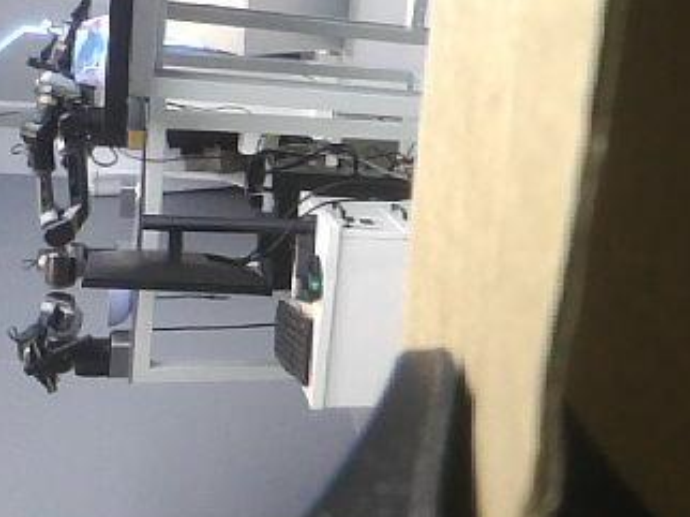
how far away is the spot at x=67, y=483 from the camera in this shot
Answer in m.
2.217 m
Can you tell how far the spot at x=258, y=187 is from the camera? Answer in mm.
1954 mm
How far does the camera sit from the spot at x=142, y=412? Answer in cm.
243.8 cm
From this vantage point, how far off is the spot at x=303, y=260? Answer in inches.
68.4 in
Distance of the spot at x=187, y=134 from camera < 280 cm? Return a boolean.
true
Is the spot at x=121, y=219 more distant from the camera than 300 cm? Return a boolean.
false
